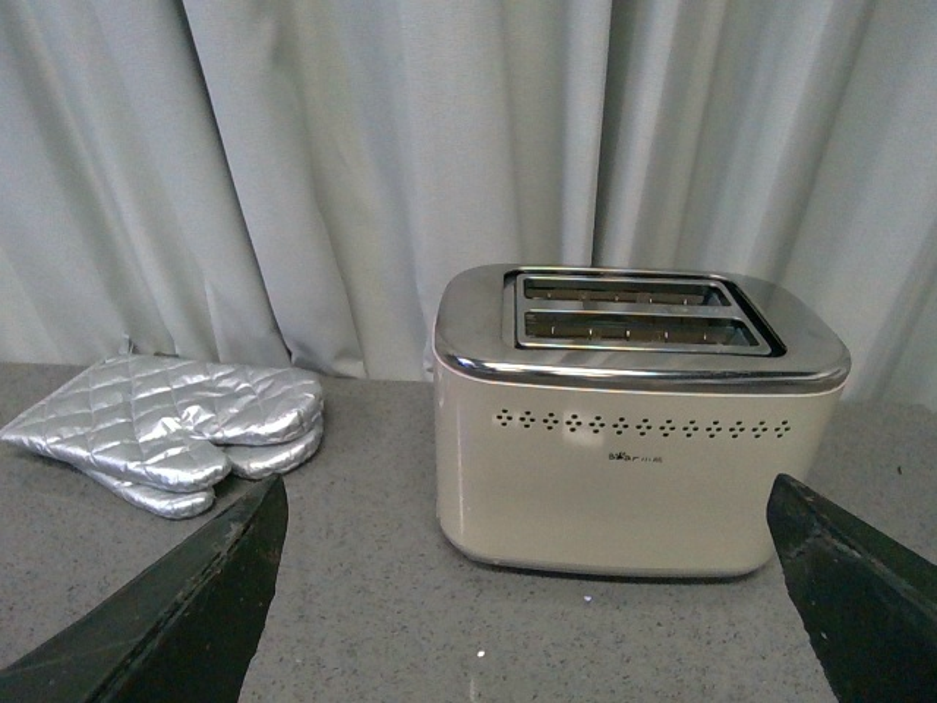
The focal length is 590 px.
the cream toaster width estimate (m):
0.232
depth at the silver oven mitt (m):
0.498
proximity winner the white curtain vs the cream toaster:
cream toaster
